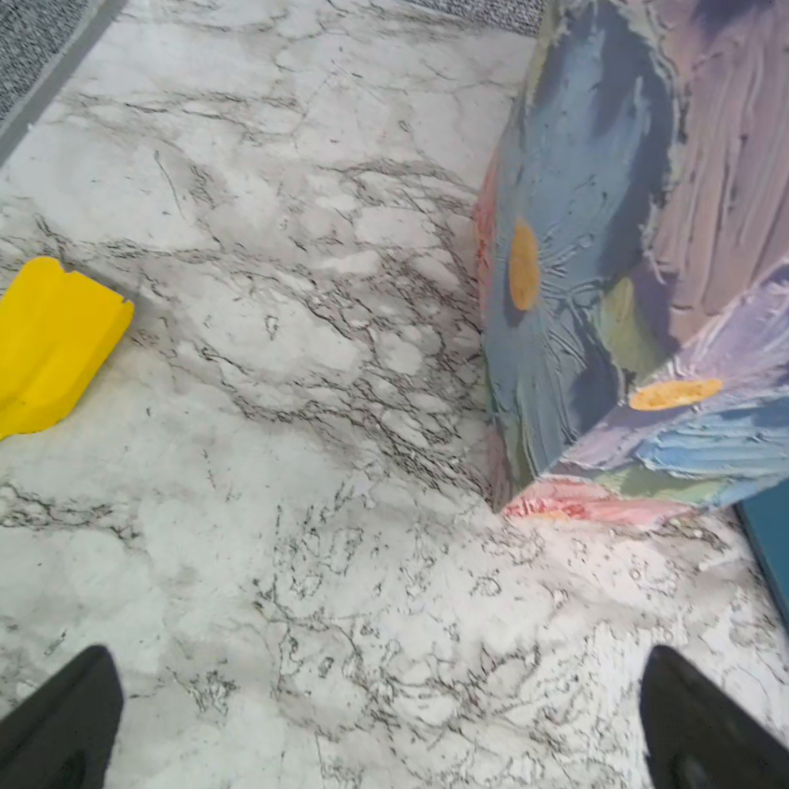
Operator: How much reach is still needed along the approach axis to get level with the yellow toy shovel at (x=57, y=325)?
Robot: I'd say 21.3 cm.
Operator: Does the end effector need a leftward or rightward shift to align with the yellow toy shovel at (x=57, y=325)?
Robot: Should be left.
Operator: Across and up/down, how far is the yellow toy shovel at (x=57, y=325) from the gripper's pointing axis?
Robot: You'd move 17.1 cm to the left and 2.3 cm down.
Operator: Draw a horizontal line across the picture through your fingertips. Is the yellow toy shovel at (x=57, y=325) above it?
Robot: Yes.
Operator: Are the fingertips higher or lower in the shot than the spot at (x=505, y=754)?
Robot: The fingertips are higher in the shot.
